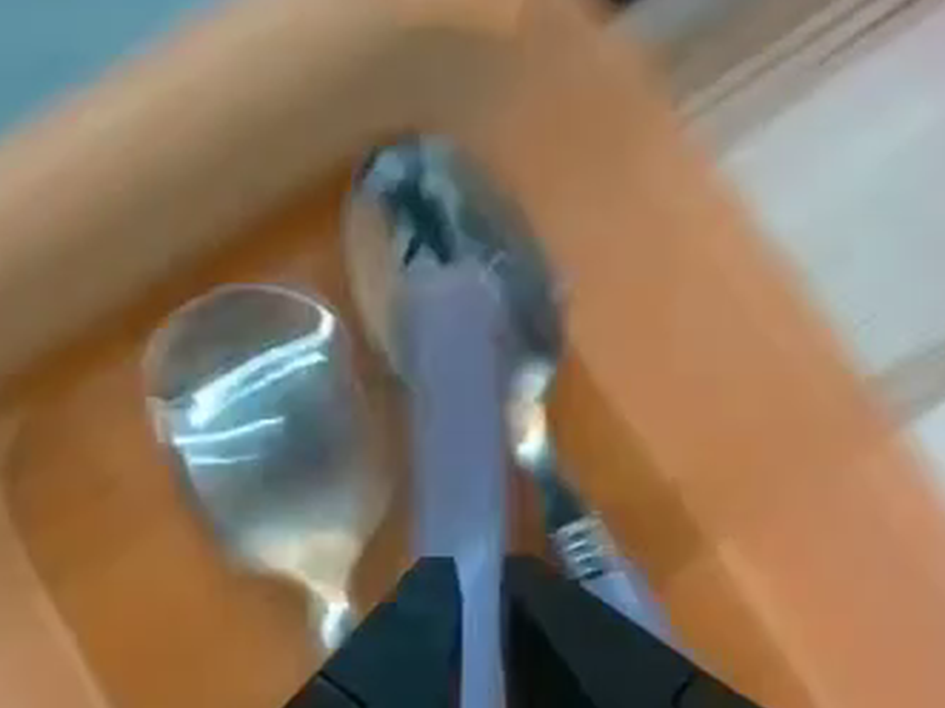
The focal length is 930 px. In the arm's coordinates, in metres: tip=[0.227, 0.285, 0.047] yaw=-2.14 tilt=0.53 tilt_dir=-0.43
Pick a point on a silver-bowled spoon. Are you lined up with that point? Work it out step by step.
Silver-bowled spoon: at (261, 415)
Where the gripper would land: (488, 604)
Offset right in the image ≈ -0.037 m
Offset up in the image ≈ 0.031 m
Image right, in the arm's axes = (cos(yaw), sin(yaw)) = (cos(-2.14), sin(-2.14)) = (-0.539, -0.842)
Image up, in the arm's axes = (-sin(yaw), cos(yaw)) = (0.842, -0.539)
Move = offset right × image right + offset up × image up = -0.037 × (-0.539, -0.842) + 0.031 × (0.842, -0.539) = (0.046, 0.014) m
New position = tip + move = (0.227, 0.285) + (0.046, 0.014) = (0.273, 0.299) m
Length of the move = √(0.046² + 0.014²) = 0.048 m
Lined up (within 0.02 m)? 0.048 ≥ 0.02, so no
